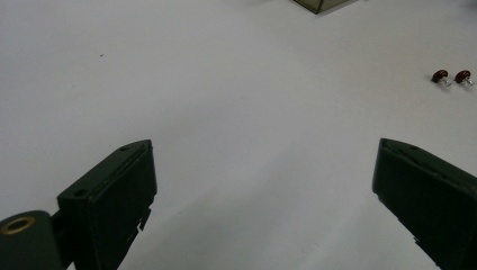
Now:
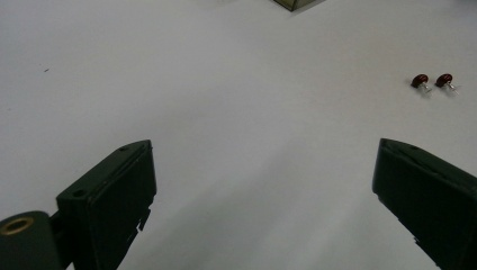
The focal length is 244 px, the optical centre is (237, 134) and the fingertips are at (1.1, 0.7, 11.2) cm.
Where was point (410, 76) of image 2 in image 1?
[430, 72]
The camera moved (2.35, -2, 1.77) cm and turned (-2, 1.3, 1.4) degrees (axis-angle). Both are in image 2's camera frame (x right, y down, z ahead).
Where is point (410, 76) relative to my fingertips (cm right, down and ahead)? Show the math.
In image 1: (430, 72)
Lens distortion: small
With the camera's turn undone = (430, 72) rotated by (2, -1.3, -1.4) degrees = (421, 59)
Disparity in y = 59 - 76 = -17 px
Pixels from centre = 59 - 134 = -75 px
Depth = (focal length × move down - pixels from centre × move ahead) / disparity = (244 × (-2) - (-75) × 1.77) / (-17) = (-488 - (-132.75)) / (-17) = -355.25 / (-17) = 20.9 cm
Right of the camera ≈ 15.0 cm
Down from the camera ≈ -5.0 cm
From the fingertips = (right, down, depth) - fingertips = (15.0, -5.0, 20.9) - (1.1, 0.7, 11.2) = (13.9, -5.7, 9.7) cm
Would closing now pinch that exact spot? no
